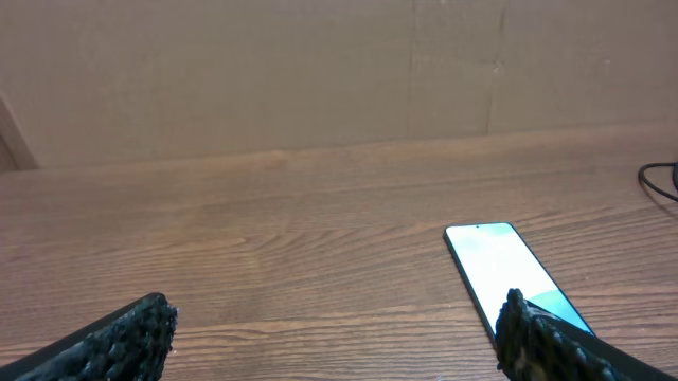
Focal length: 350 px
In the photo, the phone is found to the right of the gripper.
